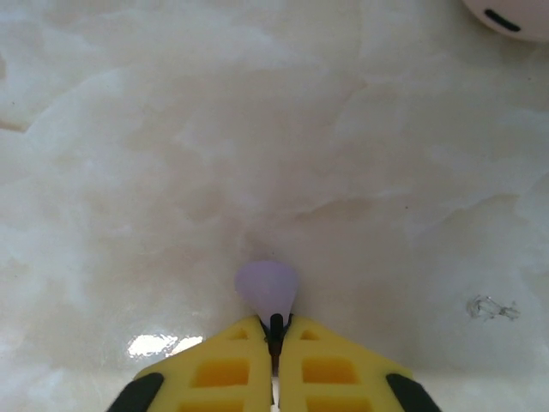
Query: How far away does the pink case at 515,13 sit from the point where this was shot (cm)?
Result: 7.0 centimeters
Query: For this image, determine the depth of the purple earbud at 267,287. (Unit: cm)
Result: 9.3 centimeters
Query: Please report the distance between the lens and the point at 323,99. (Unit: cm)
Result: 8.7 centimeters
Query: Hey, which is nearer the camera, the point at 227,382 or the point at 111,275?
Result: the point at 227,382
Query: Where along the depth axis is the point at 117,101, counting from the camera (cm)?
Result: 9.1 centimeters
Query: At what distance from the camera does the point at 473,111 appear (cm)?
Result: 8.5 centimeters
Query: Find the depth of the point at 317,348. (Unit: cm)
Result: 7.3 centimeters
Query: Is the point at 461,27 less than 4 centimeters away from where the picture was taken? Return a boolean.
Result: false
